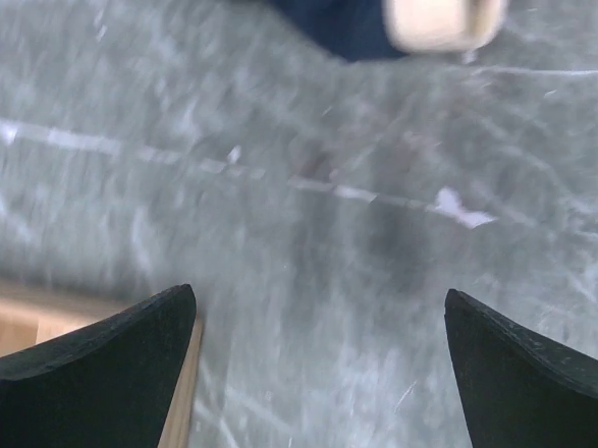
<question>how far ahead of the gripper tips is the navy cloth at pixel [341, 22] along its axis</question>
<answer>Close to 6.4 inches.</answer>
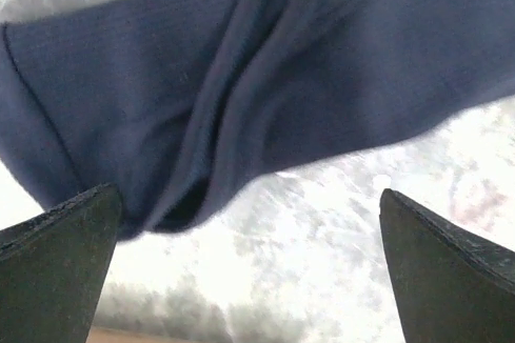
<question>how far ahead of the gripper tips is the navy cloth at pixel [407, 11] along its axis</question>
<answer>Close to 1.7 inches.</answer>
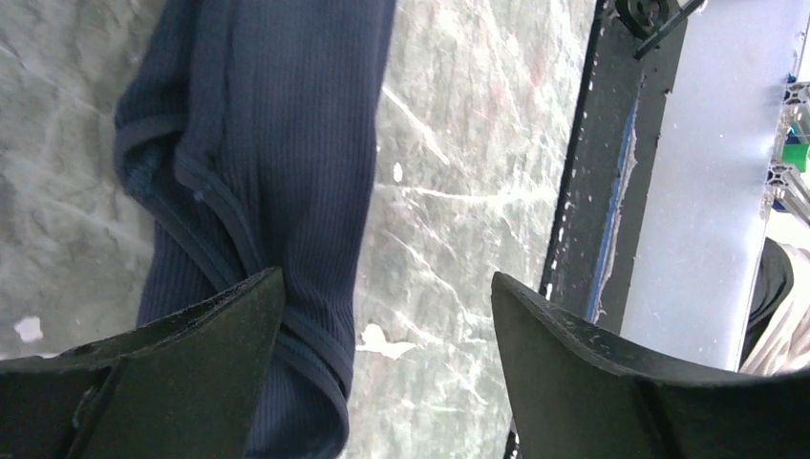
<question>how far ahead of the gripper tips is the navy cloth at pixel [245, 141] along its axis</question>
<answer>Close to 1.1 inches.</answer>
